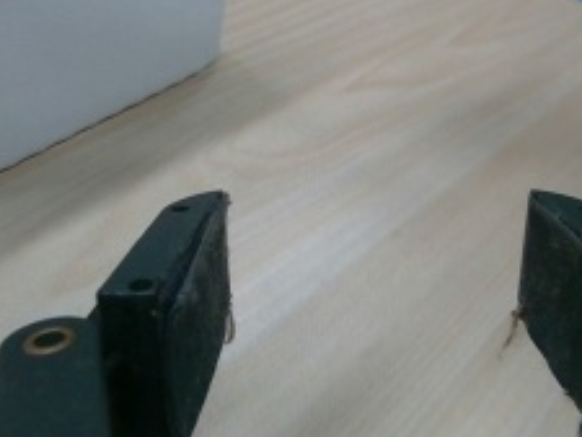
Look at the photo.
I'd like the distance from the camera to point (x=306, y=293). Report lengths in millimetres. That's 193 mm.
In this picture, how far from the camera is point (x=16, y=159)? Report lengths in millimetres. 204 mm or so.
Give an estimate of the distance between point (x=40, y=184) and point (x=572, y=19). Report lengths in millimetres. About 336 mm, straight-line.
